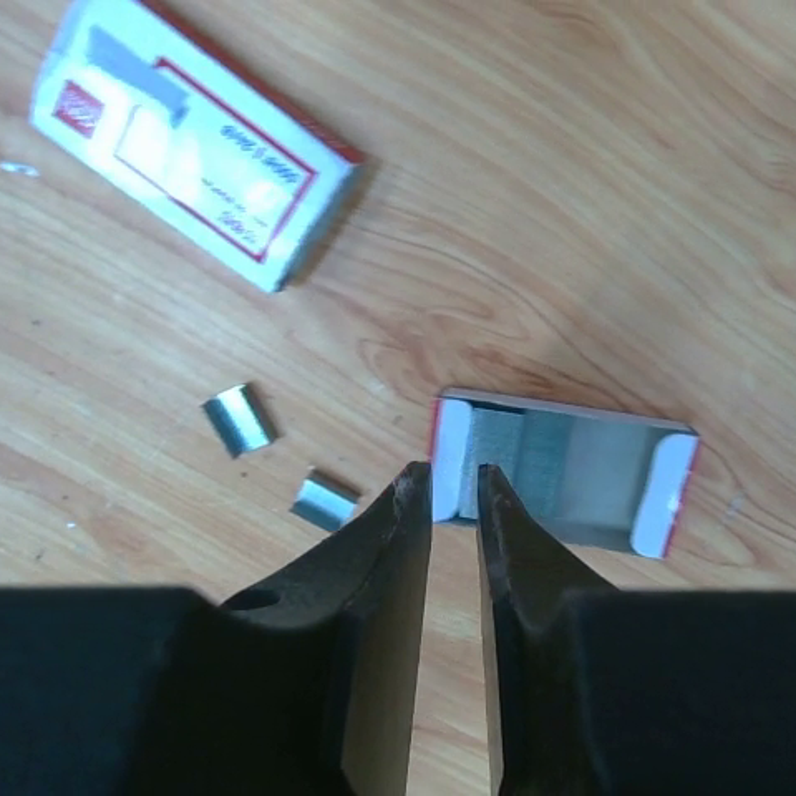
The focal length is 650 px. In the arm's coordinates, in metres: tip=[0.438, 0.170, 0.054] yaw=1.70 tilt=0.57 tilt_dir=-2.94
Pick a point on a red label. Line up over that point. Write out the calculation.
Red label: pixel (78, 108)
Spot straight below the gripper: (461, 438)
Error right in the image ≈ -0.088 m
Error up in the image ≈ 0.082 m
Image right, in the arm's axes = (cos(yaw), sin(yaw)) = (cos(1.70), sin(1.70)) = (-0.129, 0.992)
Image up, in the arm's axes = (-sin(yaw), cos(yaw)) = (-0.992, -0.129)
Move = error right · image right + error up · image up = -0.088 · (-0.129, 0.992) + 0.082 · (-0.992, -0.129) = (-0.070, -0.098) m
Goal = tip + move = (0.438, 0.170) + (-0.070, -0.098) = (0.368, 0.072) m
Length of the move = √((-0.070)² + (-0.098)²) = 0.120 m
Already lined up (within 0.02 m)? 0.120 ≥ 0.02, so no
